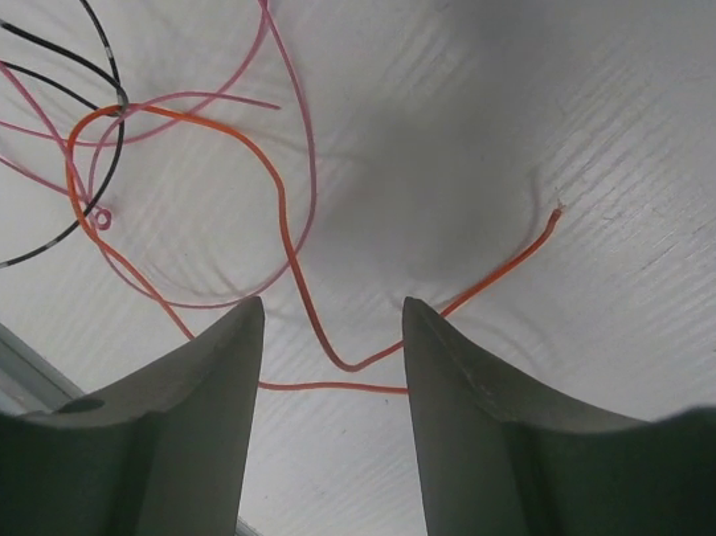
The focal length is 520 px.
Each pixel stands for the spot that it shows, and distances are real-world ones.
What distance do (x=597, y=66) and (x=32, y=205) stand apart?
0.640ft

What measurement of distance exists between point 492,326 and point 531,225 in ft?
0.12

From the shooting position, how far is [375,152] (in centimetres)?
15.3

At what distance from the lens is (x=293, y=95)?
15.2 cm

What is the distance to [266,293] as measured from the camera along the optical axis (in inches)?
7.11

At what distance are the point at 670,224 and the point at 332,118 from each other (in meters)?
0.10

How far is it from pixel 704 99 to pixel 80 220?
0.636ft

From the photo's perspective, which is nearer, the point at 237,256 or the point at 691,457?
the point at 691,457

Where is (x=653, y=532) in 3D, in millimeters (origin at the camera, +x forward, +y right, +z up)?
(41, 23, -21)

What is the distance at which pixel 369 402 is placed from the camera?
0.19m

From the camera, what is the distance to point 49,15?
158mm

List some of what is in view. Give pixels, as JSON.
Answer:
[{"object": "orange cable", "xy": [291, 249]}]

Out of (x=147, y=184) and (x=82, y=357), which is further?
(x=82, y=357)

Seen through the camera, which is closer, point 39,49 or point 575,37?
point 575,37

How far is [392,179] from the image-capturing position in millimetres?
155

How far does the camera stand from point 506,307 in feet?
0.54

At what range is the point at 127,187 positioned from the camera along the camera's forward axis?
0.18 meters

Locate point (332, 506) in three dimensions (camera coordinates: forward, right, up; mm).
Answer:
(215, -11, -99)
